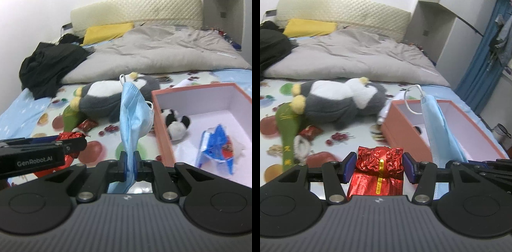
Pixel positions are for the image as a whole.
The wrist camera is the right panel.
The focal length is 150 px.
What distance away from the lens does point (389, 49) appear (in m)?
1.018

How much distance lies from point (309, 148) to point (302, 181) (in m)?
0.327

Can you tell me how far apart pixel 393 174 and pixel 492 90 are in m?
2.552

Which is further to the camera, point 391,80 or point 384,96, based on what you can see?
point 391,80

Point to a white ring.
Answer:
(301, 148)

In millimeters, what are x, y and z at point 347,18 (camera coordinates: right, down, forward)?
(-479, -1362, 1423)

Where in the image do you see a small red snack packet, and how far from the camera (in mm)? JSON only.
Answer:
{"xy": [310, 132], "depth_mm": 362}

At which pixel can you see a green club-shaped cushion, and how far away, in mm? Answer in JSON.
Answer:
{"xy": [288, 126], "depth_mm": 329}

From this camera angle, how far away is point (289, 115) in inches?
13.59

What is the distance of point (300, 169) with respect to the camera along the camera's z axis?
0.273 feet

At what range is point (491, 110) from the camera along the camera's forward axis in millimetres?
1975

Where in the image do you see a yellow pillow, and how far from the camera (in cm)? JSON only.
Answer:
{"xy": [308, 29], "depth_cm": 117.6}

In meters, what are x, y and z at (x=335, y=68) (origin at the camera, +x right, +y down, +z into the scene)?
(-0.225, -0.261, 0.594)

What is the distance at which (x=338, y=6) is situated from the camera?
4.171ft

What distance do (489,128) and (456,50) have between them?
1.368 meters

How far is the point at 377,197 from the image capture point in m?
0.062

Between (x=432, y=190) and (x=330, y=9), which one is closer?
(x=432, y=190)

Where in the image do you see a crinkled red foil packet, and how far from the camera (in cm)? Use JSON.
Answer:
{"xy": [380, 162], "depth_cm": 14.4}

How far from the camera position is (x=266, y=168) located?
258 mm

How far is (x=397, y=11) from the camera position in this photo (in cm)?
152.9

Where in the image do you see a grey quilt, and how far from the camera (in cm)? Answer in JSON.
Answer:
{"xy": [350, 56], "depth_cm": 72.2}

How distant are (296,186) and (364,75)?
0.673 metres

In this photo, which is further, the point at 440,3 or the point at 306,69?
the point at 440,3
